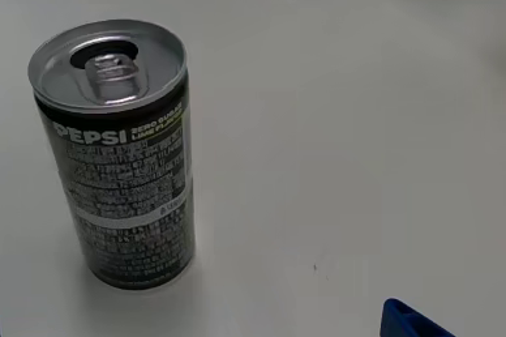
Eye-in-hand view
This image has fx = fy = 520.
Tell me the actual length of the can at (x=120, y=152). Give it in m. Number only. 0.109
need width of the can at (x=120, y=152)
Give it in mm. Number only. 47
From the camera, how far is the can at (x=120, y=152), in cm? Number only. 16.3
